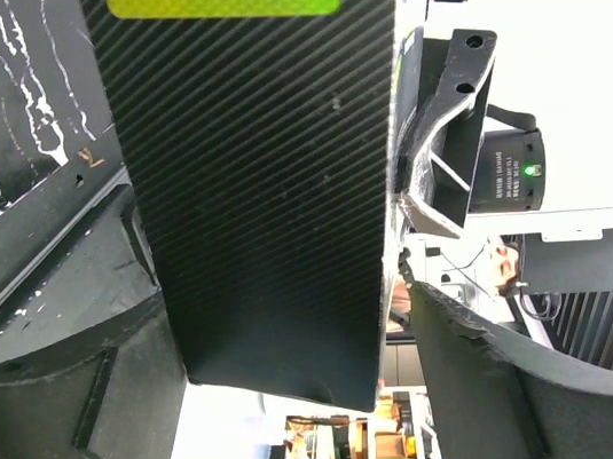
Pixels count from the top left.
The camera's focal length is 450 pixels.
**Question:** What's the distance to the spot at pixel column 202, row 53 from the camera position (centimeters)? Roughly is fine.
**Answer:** about 7 cm

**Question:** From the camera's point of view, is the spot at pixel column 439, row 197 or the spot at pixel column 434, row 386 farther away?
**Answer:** the spot at pixel column 439, row 197

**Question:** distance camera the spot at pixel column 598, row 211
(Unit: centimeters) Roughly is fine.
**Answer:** about 79 cm

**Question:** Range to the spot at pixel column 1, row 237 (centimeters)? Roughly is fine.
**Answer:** about 22 cm

